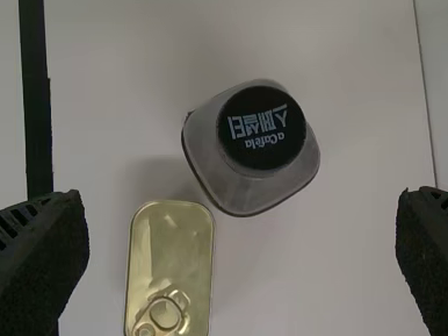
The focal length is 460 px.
Does the black cap measure wider than 0.02 meters across? (yes/no)
yes

